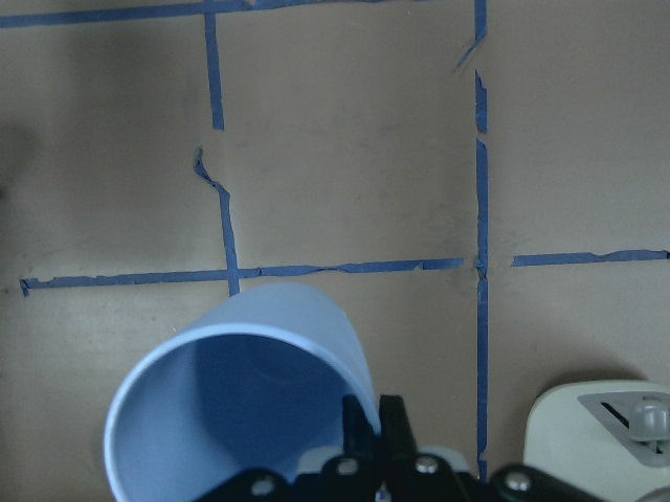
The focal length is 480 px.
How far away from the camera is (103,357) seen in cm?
47.6

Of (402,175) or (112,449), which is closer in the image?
(112,449)

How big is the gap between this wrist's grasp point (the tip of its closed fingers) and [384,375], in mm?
323

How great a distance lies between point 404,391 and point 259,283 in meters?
0.178

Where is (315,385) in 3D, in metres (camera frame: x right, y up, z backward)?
(-0.012, -0.066, -0.230)

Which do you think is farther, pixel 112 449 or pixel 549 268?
pixel 549 268

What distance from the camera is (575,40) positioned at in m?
0.419

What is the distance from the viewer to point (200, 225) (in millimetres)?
452

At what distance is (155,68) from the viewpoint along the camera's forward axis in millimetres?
428

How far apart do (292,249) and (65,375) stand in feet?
0.863

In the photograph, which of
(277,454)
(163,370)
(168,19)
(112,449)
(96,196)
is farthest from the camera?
(96,196)

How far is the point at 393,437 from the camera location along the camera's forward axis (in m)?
0.128

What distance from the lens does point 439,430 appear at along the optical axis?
0.483 m

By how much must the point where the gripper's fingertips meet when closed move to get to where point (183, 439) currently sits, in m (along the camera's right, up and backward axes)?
(-0.066, -0.008, -0.011)

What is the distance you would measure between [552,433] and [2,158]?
22.72 inches

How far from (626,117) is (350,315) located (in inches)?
12.09

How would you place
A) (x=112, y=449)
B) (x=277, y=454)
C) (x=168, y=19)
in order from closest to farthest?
(x=112, y=449) → (x=277, y=454) → (x=168, y=19)

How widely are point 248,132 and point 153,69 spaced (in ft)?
0.326

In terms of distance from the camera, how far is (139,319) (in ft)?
1.538

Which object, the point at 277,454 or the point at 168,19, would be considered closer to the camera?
the point at 277,454

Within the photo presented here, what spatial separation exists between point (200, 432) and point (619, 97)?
436 mm

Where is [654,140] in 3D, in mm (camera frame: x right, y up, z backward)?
(281, 96, -432)

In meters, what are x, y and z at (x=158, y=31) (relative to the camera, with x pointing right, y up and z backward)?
(-0.160, 0.189, -0.423)

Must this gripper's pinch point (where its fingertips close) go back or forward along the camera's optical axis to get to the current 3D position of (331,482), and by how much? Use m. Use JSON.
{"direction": "back", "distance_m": 0.051}

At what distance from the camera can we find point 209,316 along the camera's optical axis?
0.524 ft

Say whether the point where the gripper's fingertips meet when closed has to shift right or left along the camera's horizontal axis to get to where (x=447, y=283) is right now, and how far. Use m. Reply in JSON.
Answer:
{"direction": "right", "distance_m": 0.090}

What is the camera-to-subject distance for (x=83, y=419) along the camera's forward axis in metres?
0.488
